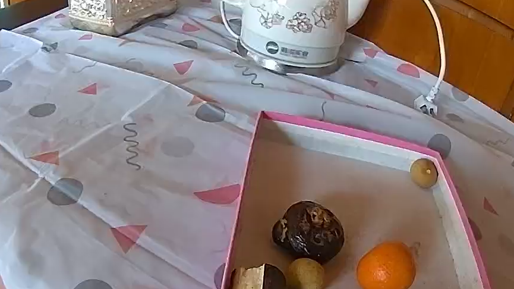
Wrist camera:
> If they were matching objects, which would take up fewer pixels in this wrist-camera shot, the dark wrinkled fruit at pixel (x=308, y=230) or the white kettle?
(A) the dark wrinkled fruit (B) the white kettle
B
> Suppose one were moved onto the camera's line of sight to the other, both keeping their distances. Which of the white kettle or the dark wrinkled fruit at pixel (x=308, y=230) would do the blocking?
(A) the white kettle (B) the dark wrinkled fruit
B
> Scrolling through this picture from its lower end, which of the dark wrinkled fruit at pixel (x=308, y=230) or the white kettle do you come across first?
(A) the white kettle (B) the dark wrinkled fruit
B
